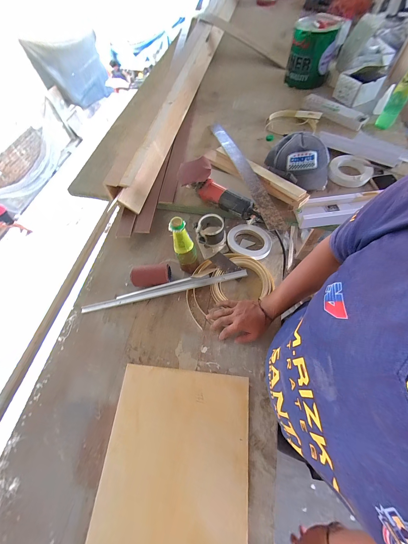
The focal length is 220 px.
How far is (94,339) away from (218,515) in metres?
0.46

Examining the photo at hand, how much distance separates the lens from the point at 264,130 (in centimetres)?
86.6

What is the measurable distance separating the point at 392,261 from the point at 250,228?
1.636ft

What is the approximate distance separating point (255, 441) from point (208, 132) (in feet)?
3.46

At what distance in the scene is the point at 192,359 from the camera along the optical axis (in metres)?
0.56

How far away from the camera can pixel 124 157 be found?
0.75 meters

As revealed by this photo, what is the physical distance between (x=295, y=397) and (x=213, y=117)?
1.07 meters

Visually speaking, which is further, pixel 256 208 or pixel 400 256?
pixel 256 208

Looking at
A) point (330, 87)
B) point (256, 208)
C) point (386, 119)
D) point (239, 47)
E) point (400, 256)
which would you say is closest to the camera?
point (400, 256)

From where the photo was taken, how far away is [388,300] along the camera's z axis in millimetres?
198

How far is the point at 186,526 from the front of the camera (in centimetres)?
42.7

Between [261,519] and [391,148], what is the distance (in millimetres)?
1089

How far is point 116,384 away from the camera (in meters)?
0.55

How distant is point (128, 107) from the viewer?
1013 millimetres

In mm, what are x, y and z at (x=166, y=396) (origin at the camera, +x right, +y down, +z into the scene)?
(-89, 287, 512)

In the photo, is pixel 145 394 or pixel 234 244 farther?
pixel 234 244

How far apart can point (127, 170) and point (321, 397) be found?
0.78 meters

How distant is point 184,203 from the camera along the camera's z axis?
74.4cm

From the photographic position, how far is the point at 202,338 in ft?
1.91

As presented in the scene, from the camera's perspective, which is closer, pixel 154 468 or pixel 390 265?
pixel 390 265

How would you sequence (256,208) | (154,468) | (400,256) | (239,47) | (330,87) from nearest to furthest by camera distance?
1. (400,256)
2. (154,468)
3. (256,208)
4. (330,87)
5. (239,47)

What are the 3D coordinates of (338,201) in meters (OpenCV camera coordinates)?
(0.399, -0.210, 0.648)

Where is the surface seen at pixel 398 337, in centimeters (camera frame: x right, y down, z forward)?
(15.8, 5.3, 18.0)
